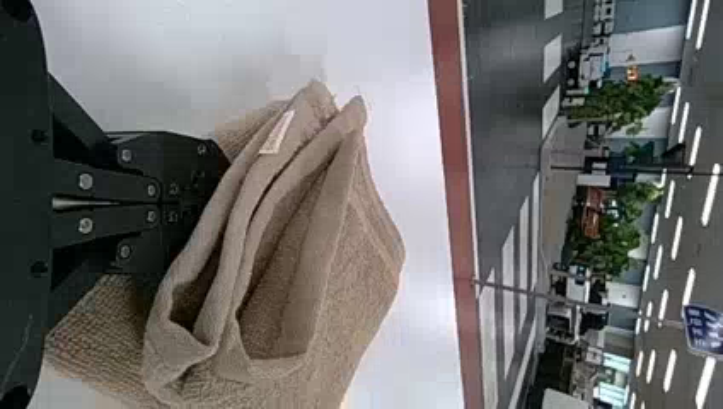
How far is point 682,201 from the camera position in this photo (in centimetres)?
668.7

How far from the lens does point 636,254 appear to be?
720.6 centimetres

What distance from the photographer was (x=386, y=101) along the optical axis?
1.172 feet

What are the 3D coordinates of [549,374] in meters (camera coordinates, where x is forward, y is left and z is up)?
(7.064, -3.631, -3.308)

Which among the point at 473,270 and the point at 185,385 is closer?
the point at 185,385

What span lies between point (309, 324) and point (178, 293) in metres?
0.075

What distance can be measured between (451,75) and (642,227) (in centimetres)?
693.7

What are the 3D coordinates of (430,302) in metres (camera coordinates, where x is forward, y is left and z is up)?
(0.497, -0.093, -0.134)

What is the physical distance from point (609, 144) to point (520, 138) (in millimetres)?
4310

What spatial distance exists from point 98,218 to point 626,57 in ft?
28.565

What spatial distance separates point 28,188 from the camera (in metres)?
0.119

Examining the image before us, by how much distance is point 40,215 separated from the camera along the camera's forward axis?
0.122 m

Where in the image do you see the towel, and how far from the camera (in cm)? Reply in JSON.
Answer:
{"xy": [341, 282], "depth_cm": 29.0}

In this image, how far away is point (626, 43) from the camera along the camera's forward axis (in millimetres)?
6715

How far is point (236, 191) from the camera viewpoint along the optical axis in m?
0.202

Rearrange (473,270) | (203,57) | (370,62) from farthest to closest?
1. (473,270)
2. (370,62)
3. (203,57)

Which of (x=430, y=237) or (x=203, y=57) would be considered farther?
(x=430, y=237)

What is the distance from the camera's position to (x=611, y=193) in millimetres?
7033
